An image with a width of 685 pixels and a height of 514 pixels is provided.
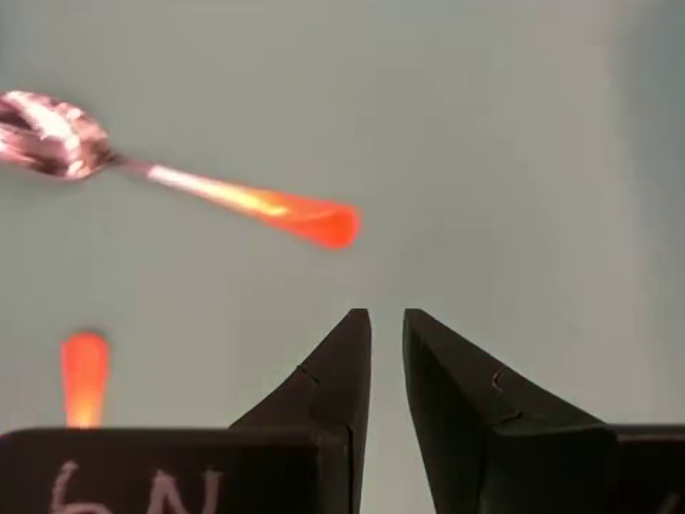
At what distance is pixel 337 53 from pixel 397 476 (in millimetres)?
196

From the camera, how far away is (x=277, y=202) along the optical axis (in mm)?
214

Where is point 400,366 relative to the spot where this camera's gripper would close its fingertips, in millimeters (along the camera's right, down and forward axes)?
(14, 32, 102)

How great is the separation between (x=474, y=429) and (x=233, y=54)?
205 mm

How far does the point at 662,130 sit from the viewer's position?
207mm

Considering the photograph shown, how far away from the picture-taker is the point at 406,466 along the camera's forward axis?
210 mm

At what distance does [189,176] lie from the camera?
216 millimetres

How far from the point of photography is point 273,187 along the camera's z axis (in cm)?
21.5

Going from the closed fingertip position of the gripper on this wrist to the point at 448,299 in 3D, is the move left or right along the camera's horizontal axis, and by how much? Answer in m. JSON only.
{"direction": "right", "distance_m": 0.036}

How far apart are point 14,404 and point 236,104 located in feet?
0.57

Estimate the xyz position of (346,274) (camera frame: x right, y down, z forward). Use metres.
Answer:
(0.002, 0.008, 0.213)

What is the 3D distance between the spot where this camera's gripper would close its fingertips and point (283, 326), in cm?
11.3

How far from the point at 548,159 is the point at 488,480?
18.3 centimetres

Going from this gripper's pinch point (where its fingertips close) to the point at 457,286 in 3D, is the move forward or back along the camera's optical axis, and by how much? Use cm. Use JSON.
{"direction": "forward", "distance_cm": 10.1}

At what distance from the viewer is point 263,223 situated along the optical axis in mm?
215

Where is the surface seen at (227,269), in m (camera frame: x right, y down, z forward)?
(-0.053, 0.006, 0.216)

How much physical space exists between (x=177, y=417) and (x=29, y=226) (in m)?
0.11

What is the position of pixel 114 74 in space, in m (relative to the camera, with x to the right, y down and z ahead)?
(-0.107, -0.086, 0.219)

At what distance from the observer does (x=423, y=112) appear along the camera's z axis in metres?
0.21

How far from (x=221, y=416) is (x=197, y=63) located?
0.16 meters

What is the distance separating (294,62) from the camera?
21.5cm

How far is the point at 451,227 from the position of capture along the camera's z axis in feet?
0.69
